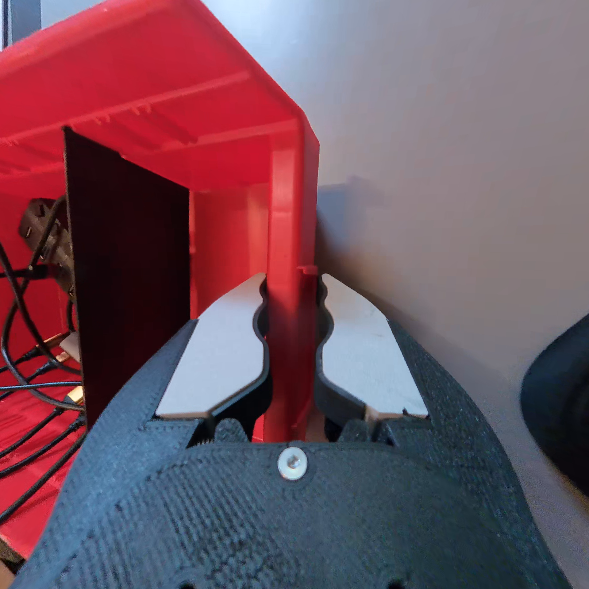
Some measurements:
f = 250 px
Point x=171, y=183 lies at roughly 0.160m from the camera.
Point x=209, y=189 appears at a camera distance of 0.169m.
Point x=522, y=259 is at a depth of 0.121m.
